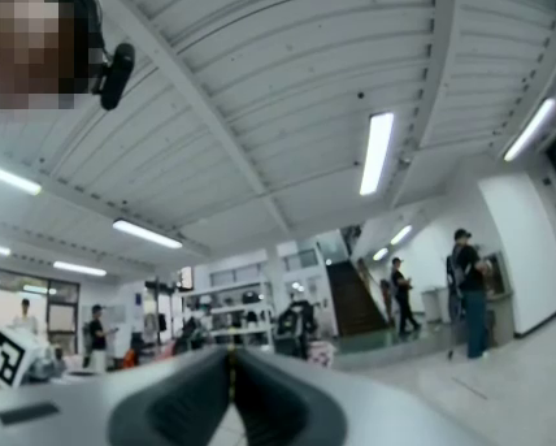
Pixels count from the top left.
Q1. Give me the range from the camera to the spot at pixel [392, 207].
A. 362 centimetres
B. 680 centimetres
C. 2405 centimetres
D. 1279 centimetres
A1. A. 362 centimetres

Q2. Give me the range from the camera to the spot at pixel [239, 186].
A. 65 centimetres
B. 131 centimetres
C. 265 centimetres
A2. C. 265 centimetres

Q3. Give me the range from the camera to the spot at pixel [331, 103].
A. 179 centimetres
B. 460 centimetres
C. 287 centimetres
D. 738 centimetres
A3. A. 179 centimetres

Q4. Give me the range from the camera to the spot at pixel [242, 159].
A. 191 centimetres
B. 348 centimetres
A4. A. 191 centimetres

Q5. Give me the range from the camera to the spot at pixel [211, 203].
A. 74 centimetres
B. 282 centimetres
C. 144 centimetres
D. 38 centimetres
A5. B. 282 centimetres

